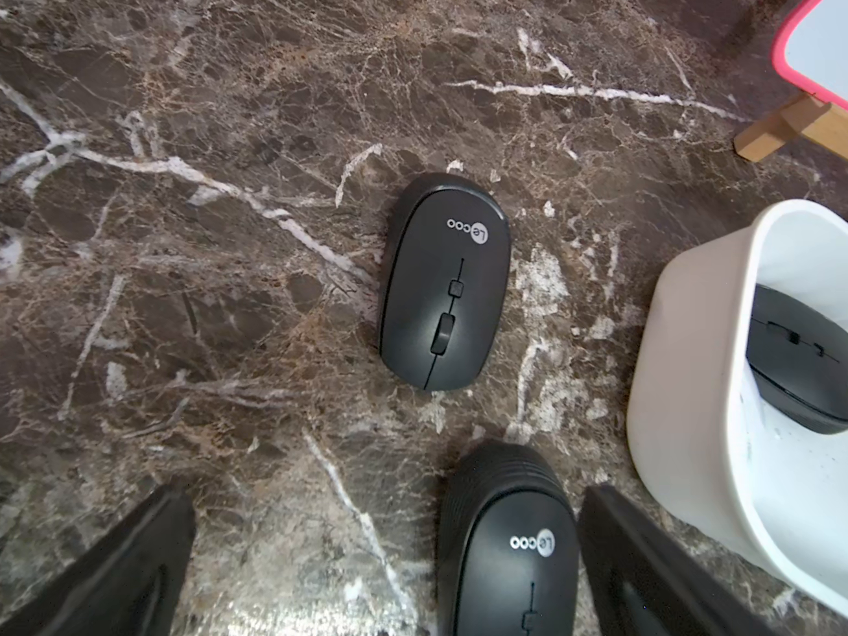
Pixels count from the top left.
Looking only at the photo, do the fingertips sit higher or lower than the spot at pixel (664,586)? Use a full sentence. In the photo, the fingertips appear higher than the spot at pixel (664,586).
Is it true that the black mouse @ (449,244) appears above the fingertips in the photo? Yes.
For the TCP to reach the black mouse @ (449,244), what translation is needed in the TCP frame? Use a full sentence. The end effector reaches the black mouse @ (449,244) with its fingertips after moving 0.028 meters to the right, 0.007 meters up and 0.113 meters forward.
